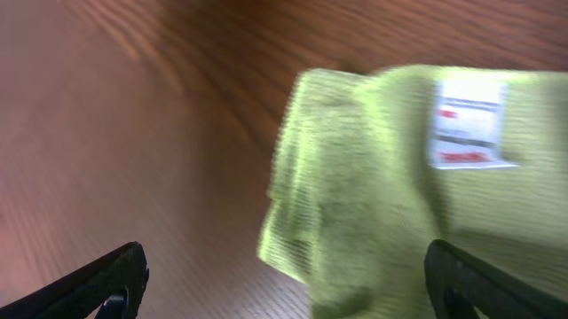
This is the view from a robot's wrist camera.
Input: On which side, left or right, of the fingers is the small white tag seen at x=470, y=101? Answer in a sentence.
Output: Aligning the TCP with the small white tag seen at x=470, y=101 requires a shift to the right.
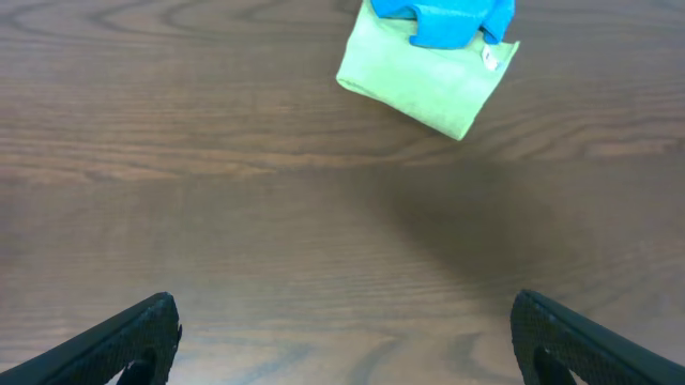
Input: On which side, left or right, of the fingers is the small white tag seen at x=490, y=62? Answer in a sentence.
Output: Aligning the TCP with the small white tag seen at x=490, y=62 requires a shift to the right.
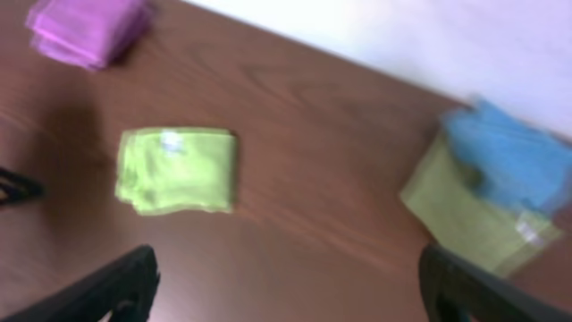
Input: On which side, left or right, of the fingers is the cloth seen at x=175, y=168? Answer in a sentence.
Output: Aligning the TCP with the cloth seen at x=175, y=168 requires a shift to the left.
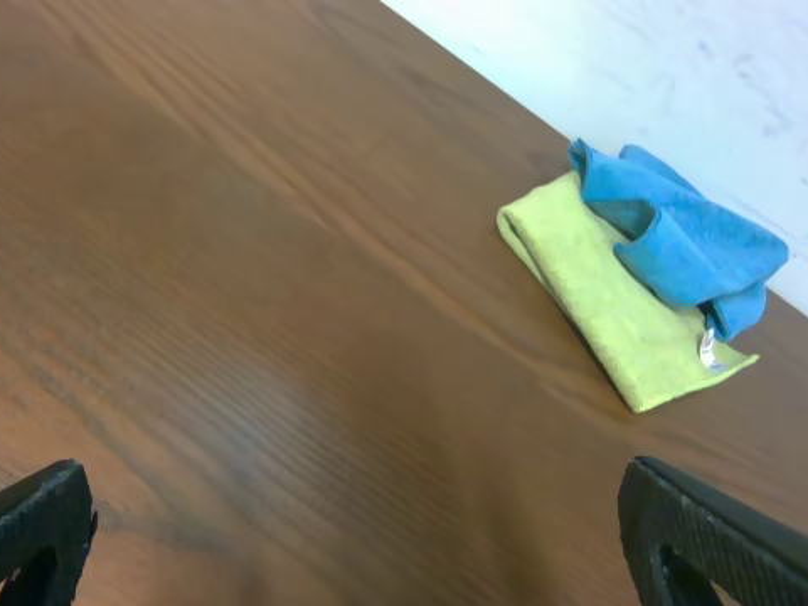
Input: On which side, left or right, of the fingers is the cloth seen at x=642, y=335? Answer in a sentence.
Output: Aligning the TCP with the cloth seen at x=642, y=335 requires a shift to the right.
